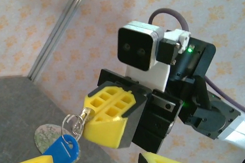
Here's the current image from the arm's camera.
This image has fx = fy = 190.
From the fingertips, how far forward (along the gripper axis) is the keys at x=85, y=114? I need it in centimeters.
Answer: 7.3
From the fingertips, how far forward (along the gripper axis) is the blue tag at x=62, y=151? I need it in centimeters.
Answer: 3.8
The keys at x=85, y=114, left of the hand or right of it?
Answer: left
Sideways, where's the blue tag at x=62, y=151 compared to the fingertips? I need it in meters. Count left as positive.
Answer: 0.027
